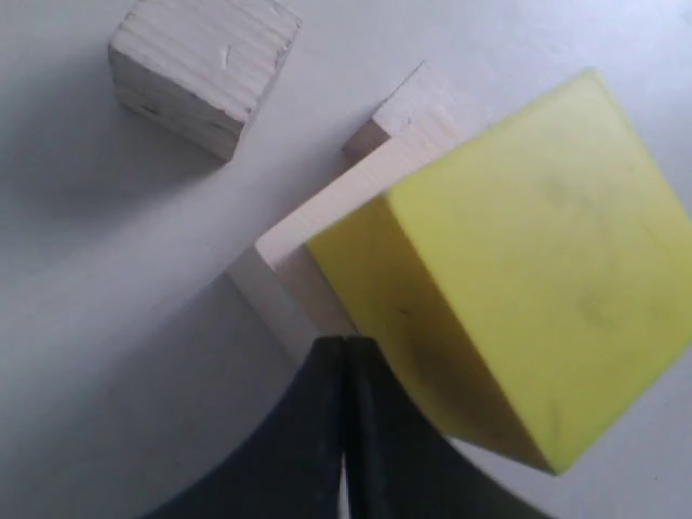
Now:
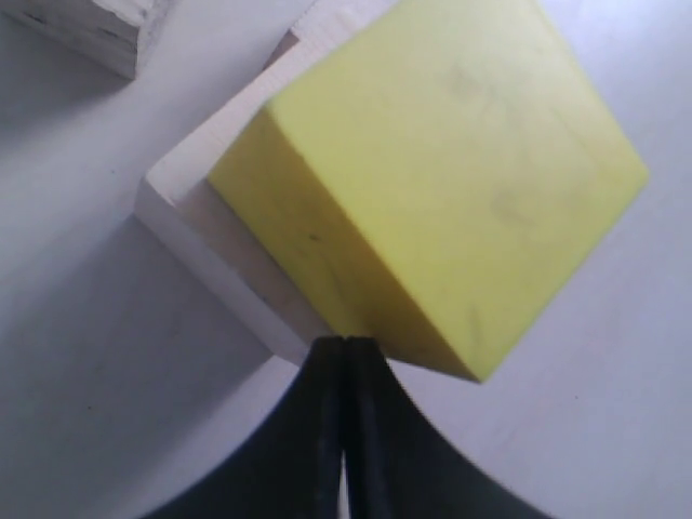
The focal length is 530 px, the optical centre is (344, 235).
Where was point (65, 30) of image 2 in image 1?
[176, 120]
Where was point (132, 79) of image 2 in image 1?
[228, 160]
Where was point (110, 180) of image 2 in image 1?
[205, 250]
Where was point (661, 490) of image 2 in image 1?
out of view
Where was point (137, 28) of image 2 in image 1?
[243, 123]
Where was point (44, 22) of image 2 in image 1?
[159, 113]
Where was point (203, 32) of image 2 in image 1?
[291, 117]
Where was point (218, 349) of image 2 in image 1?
hidden
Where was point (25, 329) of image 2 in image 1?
[124, 388]
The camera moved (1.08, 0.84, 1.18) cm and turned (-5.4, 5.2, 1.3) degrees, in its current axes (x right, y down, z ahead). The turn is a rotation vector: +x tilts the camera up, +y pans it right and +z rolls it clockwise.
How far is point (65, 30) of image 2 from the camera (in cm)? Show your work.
Same point in image 1: (176, 120)
Lens distortion: small
Without the rotation = (176, 120) rotated by (5.4, -5.2, -1.3) degrees = (113, 66)
Shift in x = 113 - 65 = 48 px
Pixels from centre = 113 - 344 = -231 px
Depth = (focal length * move right - pixels from centre * move ahead) / shift = (530 * 1.08 - (-231) * 1.18) / 48 = (572.4 - (-272.58)) / 48 = 844.98 / 48 = 17.6 cm
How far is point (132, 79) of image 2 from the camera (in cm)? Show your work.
Same point in image 1: (228, 160)
Lens distortion: small
Without the rotation = (228, 160) rotated by (5.4, -5.2, -1.3) degrees = (171, 109)
Shift in x = 171 - 132 = 39 px
Pixels from centre = 171 - 344 = -173 px
Depth = (focal length * move right - pixels from centre * move ahead) / shift = (530 * 1.08 - (-173) * 1.18) / 39 = (572.4 - (-204.14)) / 39 = 776.54 / 39 = 19.9 cm
